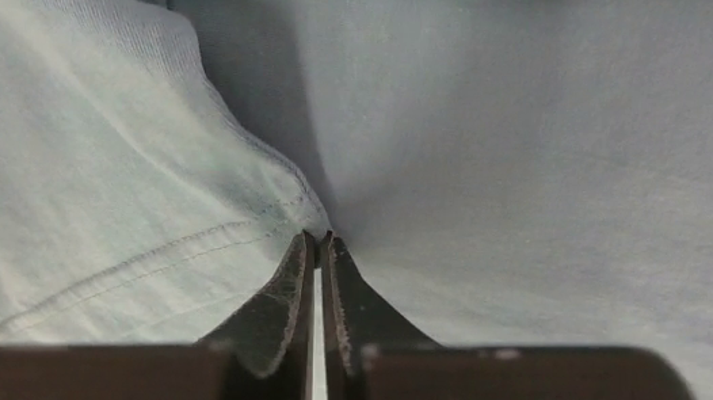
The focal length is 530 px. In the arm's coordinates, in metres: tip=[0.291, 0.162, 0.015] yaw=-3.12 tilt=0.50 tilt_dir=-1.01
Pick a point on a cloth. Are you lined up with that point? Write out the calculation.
Cloth: pixel (498, 45)
Going straight down, the gripper lands at: (322, 242)
Offset right in the picture ≈ 0.041 m
Offset up in the picture ≈ 0.058 m
Picture right, in the arm's axes = (cos(yaw), sin(yaw)) = (cos(-3.12), sin(-3.12)) = (-1.000, -0.022)
Picture up, in the arm's axes = (-sin(yaw), cos(yaw)) = (0.022, -1.000)
Move = offset right × picture right + offset up × picture up = 0.041 × (-1.000, -0.022) + 0.058 × (0.022, -1.000) = (-0.040, -0.059) m
Goal = tip + move = (0.291, 0.162) + (-0.040, -0.059) = (0.251, 0.103) m
Length of the move = √((-0.040)² + (-0.059)²) = 0.071 m
Lined up (within 0.02 m)? 0.071 ≥ 0.02, so no
